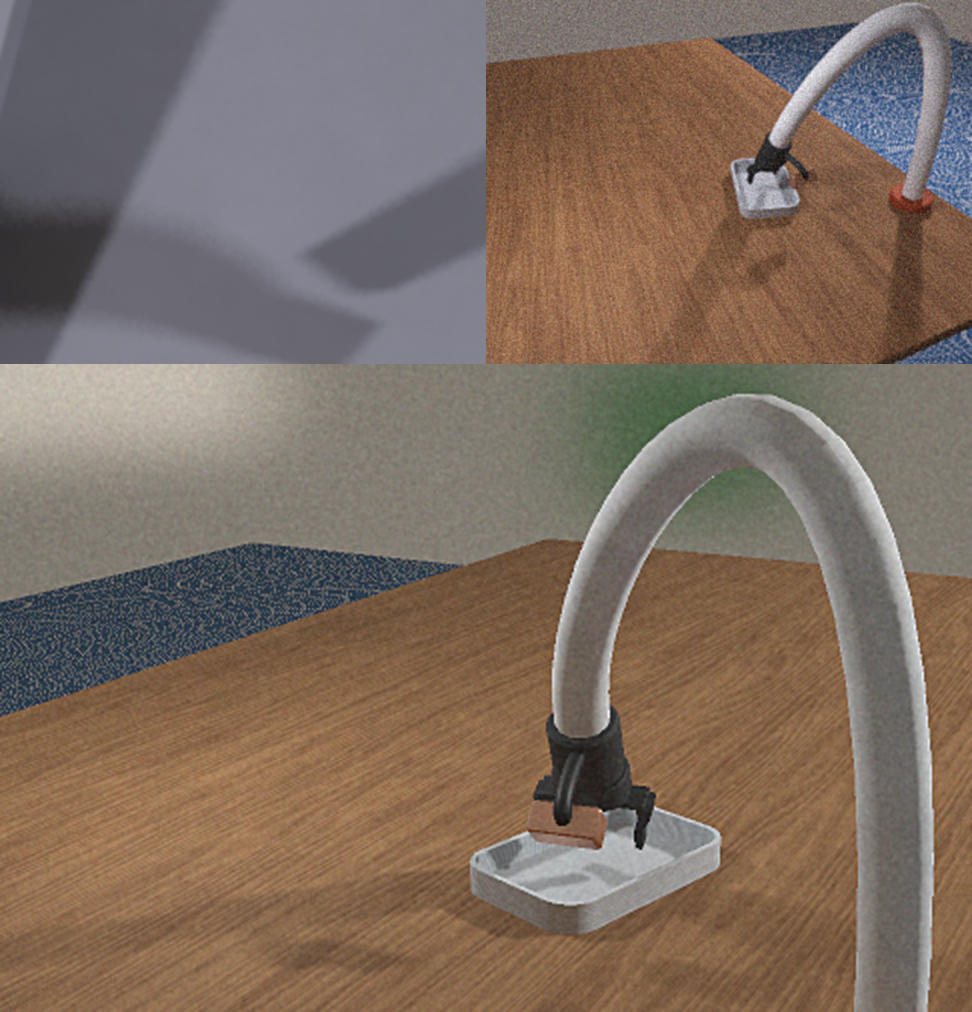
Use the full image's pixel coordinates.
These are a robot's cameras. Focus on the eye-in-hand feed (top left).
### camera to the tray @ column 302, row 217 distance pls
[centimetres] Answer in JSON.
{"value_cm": 11.5}

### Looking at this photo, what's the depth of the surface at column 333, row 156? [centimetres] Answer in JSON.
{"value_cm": 10.6}

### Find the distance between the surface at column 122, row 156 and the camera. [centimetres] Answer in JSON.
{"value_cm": 10.6}

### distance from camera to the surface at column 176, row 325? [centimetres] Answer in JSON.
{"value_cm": 13.4}

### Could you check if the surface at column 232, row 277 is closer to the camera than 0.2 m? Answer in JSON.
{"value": true}

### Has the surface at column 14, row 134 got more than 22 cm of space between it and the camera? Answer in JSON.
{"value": false}

